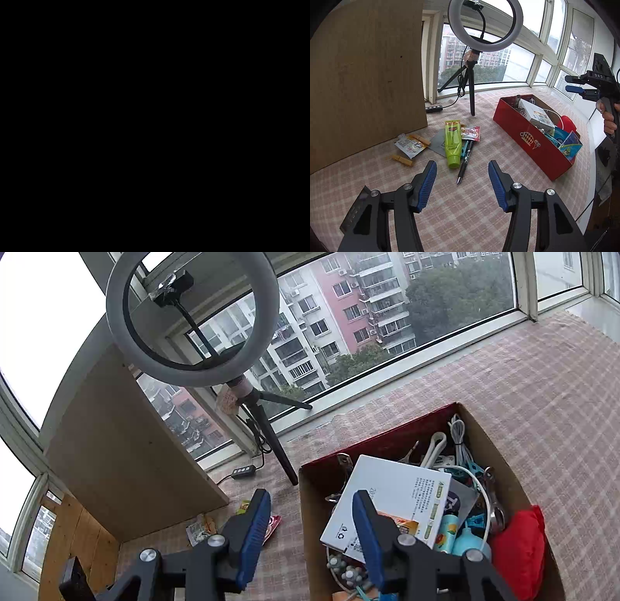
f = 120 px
measured depth of the red box located at [533, 143] (inches)	11
farther item, the black pen located at [465, 165] vs the white box located at [535, 114]	white box
less depth (the green tube located at [453, 144] vs the red snack packet located at [470, 132])	green tube
straight-line distance the white sachet located at [409, 145] to the black pen located at [465, 165] (inches)	5
depth of the white sachet located at [409, 145] (inches)	10
lens-to-tripod located at [472, 77] distance (inches)	14
